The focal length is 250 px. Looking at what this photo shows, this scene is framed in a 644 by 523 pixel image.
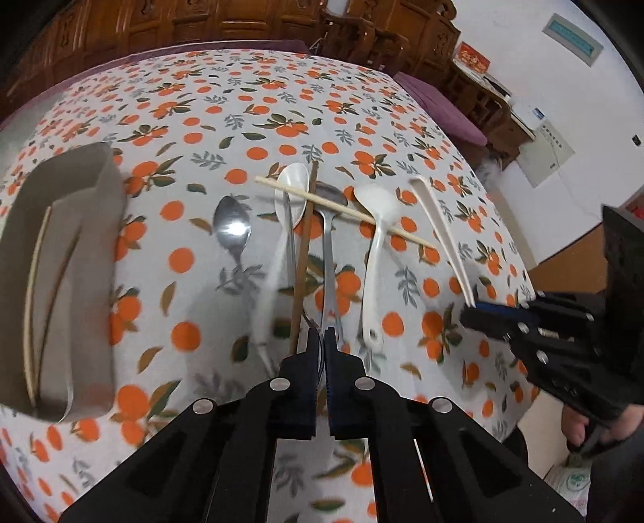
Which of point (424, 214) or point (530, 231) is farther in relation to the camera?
point (530, 231)

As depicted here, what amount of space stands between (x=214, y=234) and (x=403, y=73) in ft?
4.578

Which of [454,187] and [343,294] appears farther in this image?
[454,187]

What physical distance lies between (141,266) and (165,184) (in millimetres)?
84

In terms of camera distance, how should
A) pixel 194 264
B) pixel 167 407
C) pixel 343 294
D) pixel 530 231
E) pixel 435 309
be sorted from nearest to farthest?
pixel 167 407
pixel 194 264
pixel 343 294
pixel 435 309
pixel 530 231

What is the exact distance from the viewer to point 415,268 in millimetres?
228

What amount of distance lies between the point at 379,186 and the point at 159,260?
217 millimetres

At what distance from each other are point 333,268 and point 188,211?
13.1 cm

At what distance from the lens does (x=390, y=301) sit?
0.669ft

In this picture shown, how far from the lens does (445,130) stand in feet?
2.500

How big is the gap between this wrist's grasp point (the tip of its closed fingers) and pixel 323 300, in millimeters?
57

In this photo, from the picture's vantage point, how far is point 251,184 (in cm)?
21.1

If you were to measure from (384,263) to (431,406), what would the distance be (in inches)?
6.38

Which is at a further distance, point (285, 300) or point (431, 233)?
point (431, 233)

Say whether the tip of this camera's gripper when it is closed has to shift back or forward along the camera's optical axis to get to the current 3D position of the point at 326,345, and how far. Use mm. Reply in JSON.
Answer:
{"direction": "back", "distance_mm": 20}

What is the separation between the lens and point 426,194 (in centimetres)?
14.4

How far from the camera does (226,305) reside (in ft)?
0.534

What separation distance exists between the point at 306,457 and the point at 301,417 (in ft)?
0.338

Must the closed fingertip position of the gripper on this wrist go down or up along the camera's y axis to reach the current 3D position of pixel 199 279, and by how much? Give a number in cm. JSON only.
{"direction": "up", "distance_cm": 3.1}

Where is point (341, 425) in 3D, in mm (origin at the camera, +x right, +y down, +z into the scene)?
(6, 47, 66)

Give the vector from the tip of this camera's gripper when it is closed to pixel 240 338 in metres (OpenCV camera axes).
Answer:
(-0.055, 0.009, 0.026)

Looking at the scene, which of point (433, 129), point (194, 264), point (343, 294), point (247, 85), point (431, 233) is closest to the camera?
point (194, 264)

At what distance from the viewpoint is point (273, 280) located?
0.592 ft

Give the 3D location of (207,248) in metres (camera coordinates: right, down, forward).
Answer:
(-0.087, -0.019, 0.175)

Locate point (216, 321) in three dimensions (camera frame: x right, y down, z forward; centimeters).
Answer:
(-7.2, 3.2, 15.6)

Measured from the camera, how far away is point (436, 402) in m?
0.067

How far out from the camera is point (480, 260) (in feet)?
0.892
